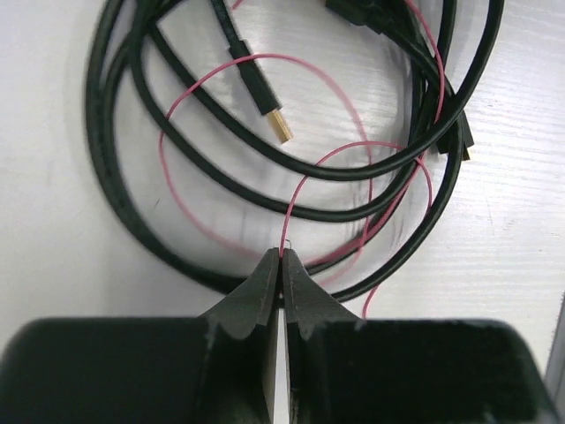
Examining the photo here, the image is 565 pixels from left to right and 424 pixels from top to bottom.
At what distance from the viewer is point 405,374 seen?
29 millimetres

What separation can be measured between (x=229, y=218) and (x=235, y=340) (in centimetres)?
11.6

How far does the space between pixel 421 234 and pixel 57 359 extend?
147 millimetres

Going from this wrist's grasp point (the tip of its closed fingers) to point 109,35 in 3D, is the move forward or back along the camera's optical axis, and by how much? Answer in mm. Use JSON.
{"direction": "back", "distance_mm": 22}

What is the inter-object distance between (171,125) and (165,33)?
1.45 inches

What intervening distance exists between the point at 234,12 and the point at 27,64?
3.20 inches

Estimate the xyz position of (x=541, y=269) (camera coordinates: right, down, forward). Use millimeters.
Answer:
(150, 25, 186)

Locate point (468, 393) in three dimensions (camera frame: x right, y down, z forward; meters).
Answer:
(0.016, 0.014, 0.028)

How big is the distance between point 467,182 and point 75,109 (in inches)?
7.08

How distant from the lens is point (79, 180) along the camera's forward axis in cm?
14.2

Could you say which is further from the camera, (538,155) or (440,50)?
(538,155)

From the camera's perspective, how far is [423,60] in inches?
5.54

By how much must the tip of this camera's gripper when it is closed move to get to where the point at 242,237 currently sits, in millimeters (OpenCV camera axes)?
(-13, -11, 7)

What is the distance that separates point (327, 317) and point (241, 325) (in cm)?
2.0

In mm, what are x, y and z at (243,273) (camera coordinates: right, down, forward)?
(-14, 23, 161)

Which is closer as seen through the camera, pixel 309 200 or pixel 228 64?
pixel 228 64

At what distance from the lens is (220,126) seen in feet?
0.473

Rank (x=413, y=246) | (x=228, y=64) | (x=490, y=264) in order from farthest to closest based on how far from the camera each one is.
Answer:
(x=490, y=264) > (x=413, y=246) > (x=228, y=64)

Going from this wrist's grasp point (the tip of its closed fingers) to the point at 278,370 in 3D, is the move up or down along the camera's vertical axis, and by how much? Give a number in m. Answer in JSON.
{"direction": "down", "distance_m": 0.058}

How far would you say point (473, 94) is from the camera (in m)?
0.158

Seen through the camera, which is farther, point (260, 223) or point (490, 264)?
point (490, 264)

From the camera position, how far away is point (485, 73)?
0.512 feet

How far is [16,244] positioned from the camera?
0.144 meters

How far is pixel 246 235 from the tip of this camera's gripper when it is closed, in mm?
18

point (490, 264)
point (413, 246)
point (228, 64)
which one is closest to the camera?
point (228, 64)

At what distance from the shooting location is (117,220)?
147 mm

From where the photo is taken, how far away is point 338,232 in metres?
0.163
